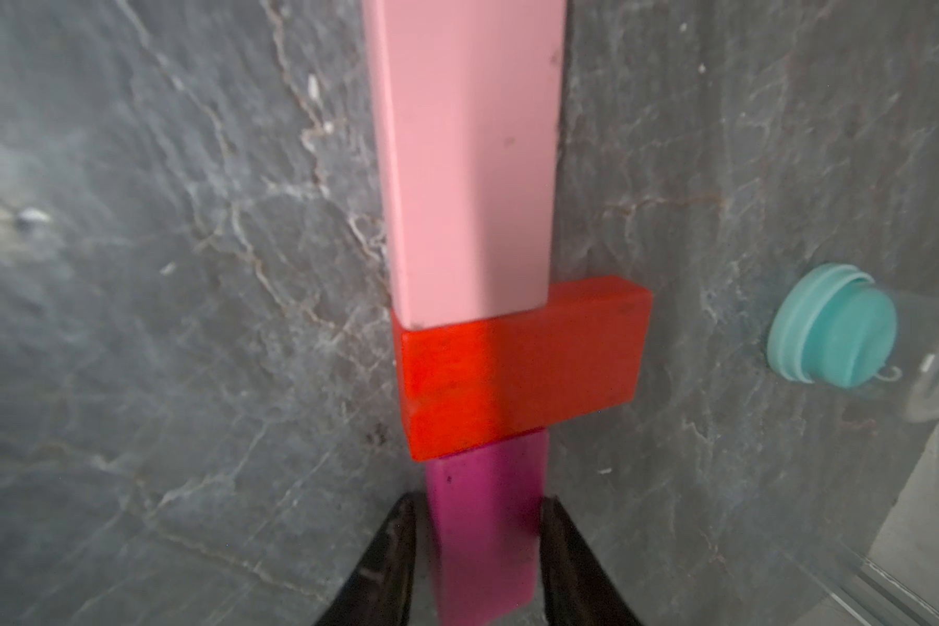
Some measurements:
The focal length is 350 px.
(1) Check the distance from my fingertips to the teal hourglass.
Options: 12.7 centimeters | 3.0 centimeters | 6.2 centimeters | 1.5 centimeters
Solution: 12.7 centimeters
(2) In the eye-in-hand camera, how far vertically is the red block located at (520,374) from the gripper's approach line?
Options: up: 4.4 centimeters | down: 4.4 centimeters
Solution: up: 4.4 centimeters
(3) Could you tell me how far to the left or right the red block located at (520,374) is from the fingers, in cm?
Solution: Right: 0.7 centimeters.
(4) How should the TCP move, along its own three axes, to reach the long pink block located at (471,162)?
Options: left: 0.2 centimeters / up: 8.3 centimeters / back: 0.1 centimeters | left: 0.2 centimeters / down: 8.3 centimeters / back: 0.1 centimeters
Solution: left: 0.2 centimeters / up: 8.3 centimeters / back: 0.1 centimeters
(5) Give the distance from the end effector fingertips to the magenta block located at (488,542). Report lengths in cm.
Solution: 0.8 centimeters.
